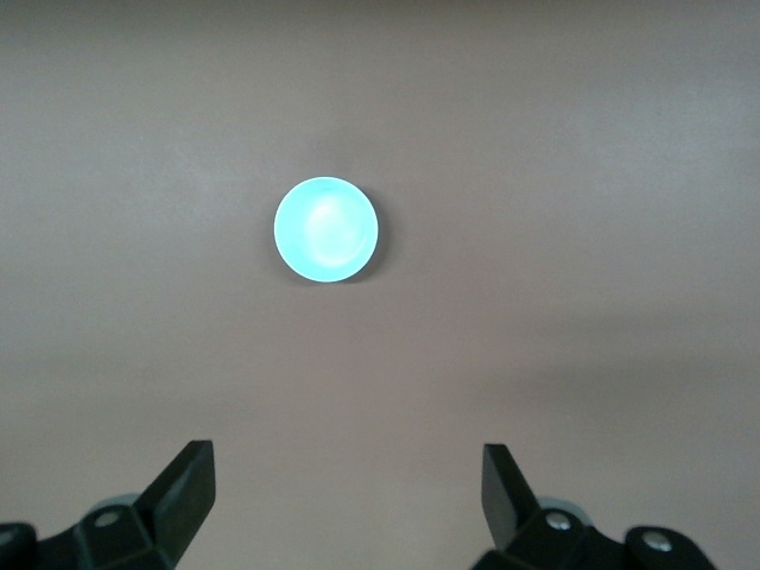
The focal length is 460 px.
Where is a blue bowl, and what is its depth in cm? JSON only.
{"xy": [325, 219], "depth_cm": 56.5}
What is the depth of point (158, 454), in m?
0.617
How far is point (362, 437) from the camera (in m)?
0.601
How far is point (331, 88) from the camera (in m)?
0.549
